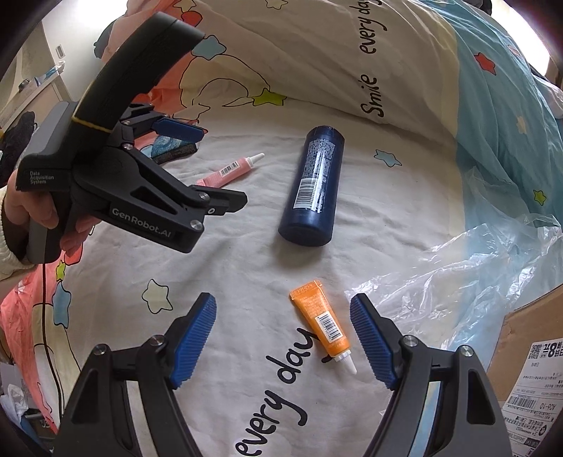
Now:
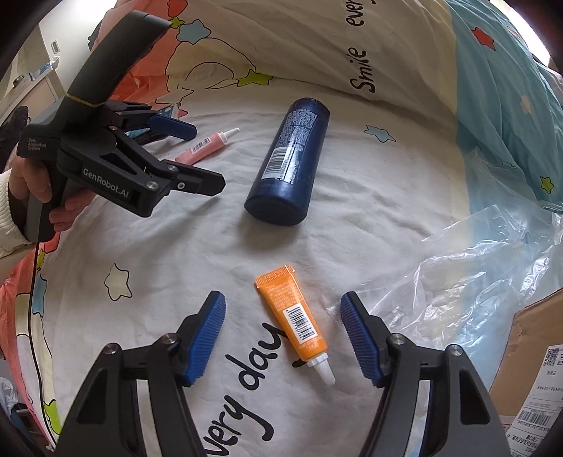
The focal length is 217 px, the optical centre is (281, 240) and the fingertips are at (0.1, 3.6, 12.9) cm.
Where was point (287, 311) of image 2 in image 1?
[318, 318]
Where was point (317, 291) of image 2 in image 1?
[341, 301]
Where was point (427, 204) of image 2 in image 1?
[429, 224]
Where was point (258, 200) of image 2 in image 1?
[292, 227]
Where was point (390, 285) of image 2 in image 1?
[399, 295]
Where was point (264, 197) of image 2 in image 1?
[297, 225]
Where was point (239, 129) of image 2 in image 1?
[264, 154]
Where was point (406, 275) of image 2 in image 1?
[413, 285]
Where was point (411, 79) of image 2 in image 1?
[417, 105]
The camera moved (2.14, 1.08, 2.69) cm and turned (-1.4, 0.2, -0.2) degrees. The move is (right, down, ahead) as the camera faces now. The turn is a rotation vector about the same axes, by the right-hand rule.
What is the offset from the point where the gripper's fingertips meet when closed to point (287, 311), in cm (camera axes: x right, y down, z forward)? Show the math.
Same point in image 1: (318, 318)
Lens distortion: small
Corrected for the turn = (318, 318) rotated by (1.4, -0.2, 0.2) degrees = (317, 312)
Parallax in x = 317 - 287 = 30 px
Pixels from centre = 317 - 281 = 36 px
Depth = (focal length * move right - pixels from centre * move ahead) / parallax = (217 * 2.14 - 36 * 2.69) / 30 = (464.38 - 96.84) / 30 = 367.54 / 30 = 12.3 cm
Right of the camera = (x - centre x) * depth / focal length = (287 - 281) * 12.3 / 217 = 0.3 cm
Down from the camera = (y - centre y) * depth / focal length = (311 - 240) * 12.3 / 217 = 4.0 cm
From the fingertips = (right, down, depth) - fingertips = (0.3, 4.0, 12.3) - (0.1, 3.6, 12.9) = (0.2, 0.4, -0.6) cm
Would the fingertips close on that exact spot? yes
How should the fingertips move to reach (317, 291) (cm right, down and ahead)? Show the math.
Same point in image 1: (341, 301)
Lens distortion: too large to triangulate
Estimated depth: about 12.5 cm
Right of the camera = (x - centre x) * depth / focal length = (317 - 281) * 12.5 / 217 = 2.1 cm
Down from the camera = (y - centre y) * depth / focal length = (291 - 240) * 12.5 / 217 = 2.9 cm
From the fingertips = (right, down, depth) - fingertips = (2.1, 2.9, 12.5) - (0.1, 3.6, 12.9) = (2.0, -0.7, -0.4) cm
Would the fingertips close on that exact spot? maybe
